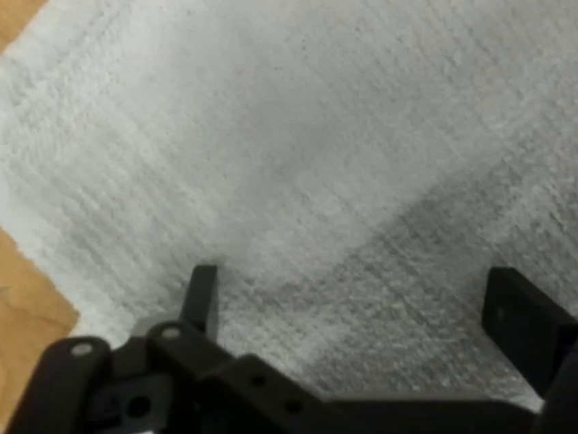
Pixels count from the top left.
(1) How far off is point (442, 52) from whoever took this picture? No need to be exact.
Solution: Maybe 6 inches.
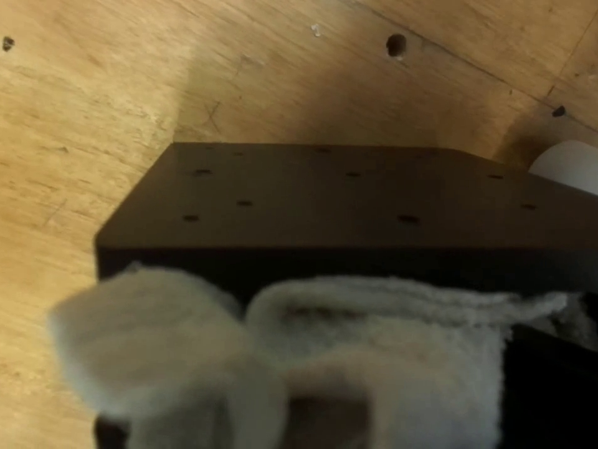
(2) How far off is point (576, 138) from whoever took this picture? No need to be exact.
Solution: Maybe 9 inches.
